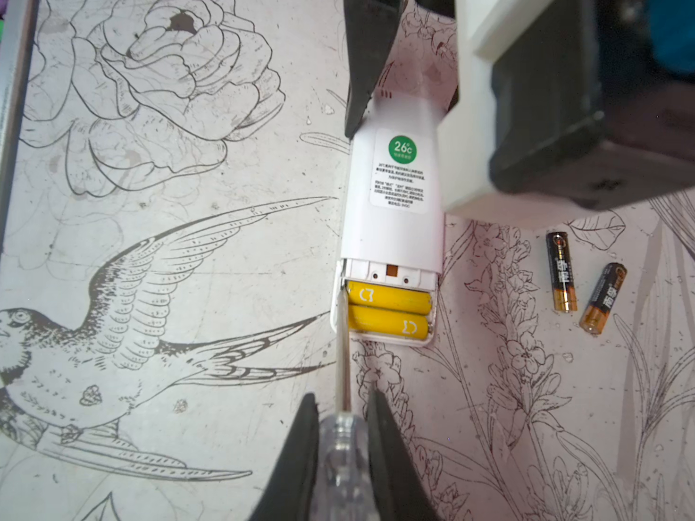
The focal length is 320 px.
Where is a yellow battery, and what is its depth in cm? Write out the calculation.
Pixel: (372, 295)
Edges: (347, 291), (431, 304)
Size in pixels = √((431 − 347)² + (304 − 291)²) = 85 px
True size ≈ 4.2 cm
Depth = focal length × true size / size in pixels = 320 × 4.2 / 85 = 15.8 cm
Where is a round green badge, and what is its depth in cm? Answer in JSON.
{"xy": [403, 150], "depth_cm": 17.0}
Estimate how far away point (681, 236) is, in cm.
21.5
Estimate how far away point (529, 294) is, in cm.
18.7
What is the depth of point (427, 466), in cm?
15.8
